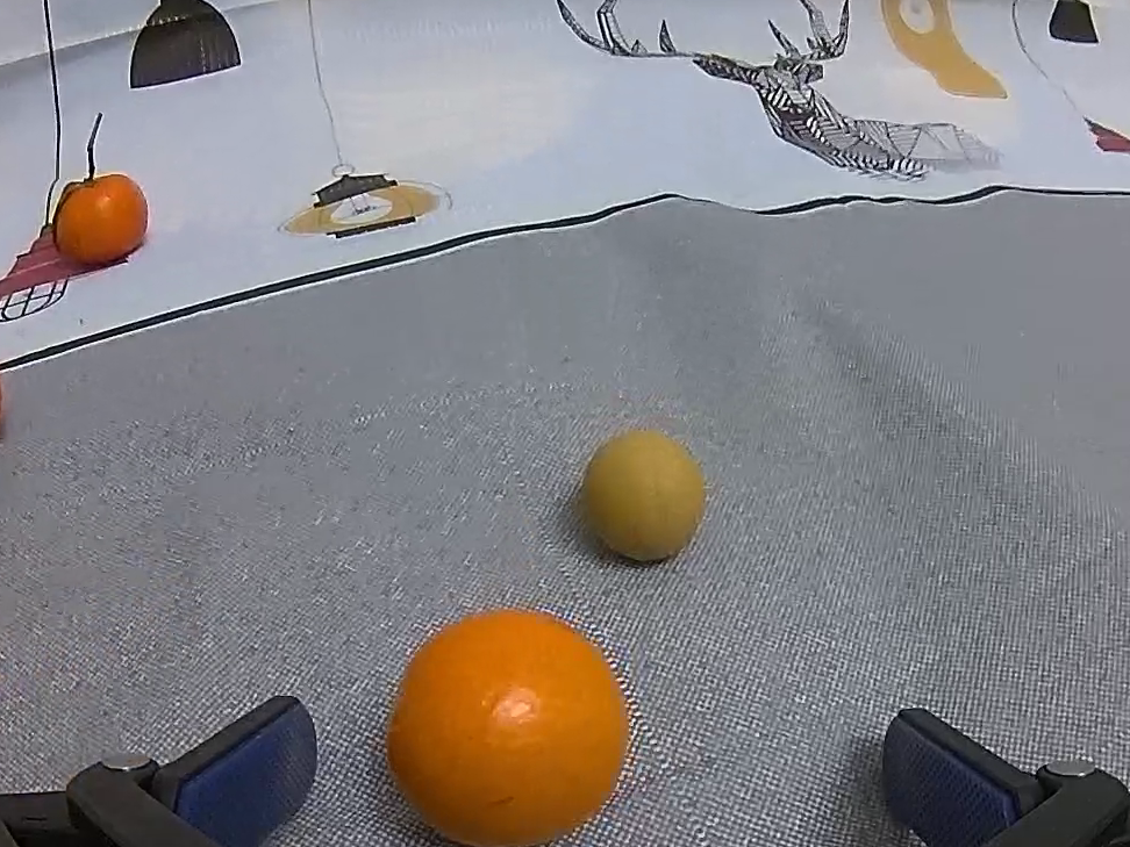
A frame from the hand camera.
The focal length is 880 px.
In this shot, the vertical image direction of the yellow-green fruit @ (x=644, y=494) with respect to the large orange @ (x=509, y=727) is up.
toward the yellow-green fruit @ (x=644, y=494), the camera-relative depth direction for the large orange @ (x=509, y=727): farther
